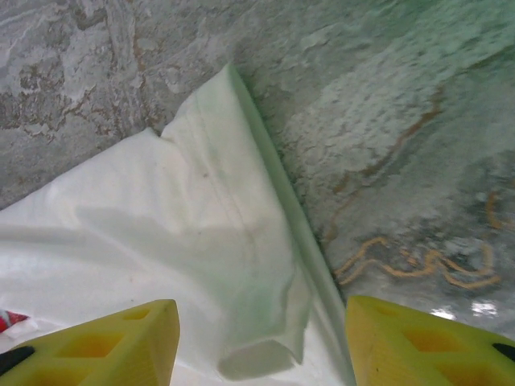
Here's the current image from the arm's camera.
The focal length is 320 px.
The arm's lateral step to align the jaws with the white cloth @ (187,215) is 4 centimeters left.
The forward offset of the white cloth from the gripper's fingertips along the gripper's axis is 7 centimeters.
